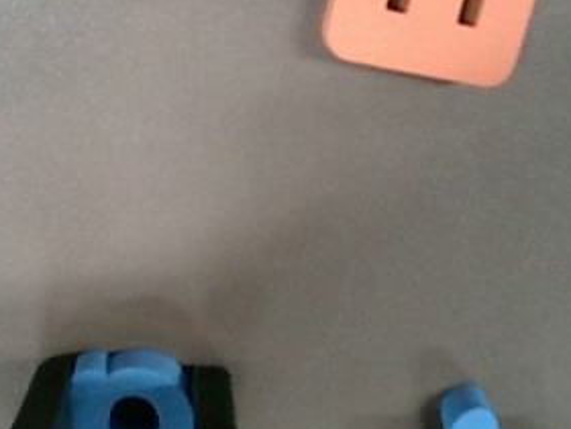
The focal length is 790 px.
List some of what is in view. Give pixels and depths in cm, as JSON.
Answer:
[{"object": "blue letter", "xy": [127, 419], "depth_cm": 15.6}]

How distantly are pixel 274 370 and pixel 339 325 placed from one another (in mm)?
16

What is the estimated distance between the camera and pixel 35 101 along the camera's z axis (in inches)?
5.35

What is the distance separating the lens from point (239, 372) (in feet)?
0.525

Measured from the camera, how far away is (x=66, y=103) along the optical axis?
137 mm

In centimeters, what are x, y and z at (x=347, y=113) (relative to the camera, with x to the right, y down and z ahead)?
(1.1, -1.8, 14.2)

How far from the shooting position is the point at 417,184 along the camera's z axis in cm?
14.9

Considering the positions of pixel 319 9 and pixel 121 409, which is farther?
pixel 121 409

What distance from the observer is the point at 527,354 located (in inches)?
6.46

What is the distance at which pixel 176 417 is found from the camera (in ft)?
0.502

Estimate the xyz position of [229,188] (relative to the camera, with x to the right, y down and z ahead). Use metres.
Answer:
(-0.011, -0.005, 0.146)

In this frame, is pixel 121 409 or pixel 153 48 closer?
pixel 153 48

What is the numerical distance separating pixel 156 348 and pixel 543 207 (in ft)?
0.255

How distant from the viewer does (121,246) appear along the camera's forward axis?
14.8 centimetres

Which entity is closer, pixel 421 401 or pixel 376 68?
pixel 376 68

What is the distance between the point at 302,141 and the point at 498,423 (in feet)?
0.236

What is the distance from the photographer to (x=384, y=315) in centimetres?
15.8

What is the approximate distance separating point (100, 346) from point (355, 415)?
0.053 metres
